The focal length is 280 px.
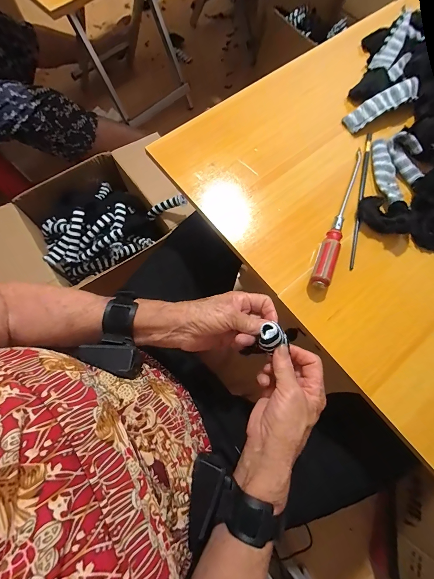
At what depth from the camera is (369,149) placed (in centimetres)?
43.2

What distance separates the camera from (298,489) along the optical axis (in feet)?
1.53

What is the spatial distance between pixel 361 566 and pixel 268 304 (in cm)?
78.3

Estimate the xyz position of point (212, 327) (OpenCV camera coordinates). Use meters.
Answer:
(-0.006, 0.043, 0.311)

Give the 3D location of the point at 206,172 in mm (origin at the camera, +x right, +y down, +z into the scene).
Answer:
(-16, -175, 414)

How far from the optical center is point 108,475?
216 millimetres

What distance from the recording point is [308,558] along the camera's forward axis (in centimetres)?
73.2

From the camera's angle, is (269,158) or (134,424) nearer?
(134,424)

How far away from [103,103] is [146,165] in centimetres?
71.0

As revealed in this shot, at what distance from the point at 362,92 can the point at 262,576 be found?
64.0cm

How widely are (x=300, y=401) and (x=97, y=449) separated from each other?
19.1 centimetres

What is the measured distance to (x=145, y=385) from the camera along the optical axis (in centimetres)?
31.2

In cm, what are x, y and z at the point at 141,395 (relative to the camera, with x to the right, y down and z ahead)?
(-8.1, 11.3, 29.5)

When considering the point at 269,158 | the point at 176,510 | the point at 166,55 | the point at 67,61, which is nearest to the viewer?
the point at 176,510

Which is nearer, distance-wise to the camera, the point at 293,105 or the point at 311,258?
the point at 311,258

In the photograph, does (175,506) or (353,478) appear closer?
(175,506)

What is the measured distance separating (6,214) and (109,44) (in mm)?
924

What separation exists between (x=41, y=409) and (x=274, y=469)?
0.693 ft

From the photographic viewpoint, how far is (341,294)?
14.33 inches

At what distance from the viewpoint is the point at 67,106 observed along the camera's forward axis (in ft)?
2.38

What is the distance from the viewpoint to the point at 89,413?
232 mm

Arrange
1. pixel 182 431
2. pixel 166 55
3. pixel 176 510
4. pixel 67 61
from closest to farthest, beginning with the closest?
pixel 176 510 < pixel 182 431 < pixel 67 61 < pixel 166 55

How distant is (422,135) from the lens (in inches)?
15.93
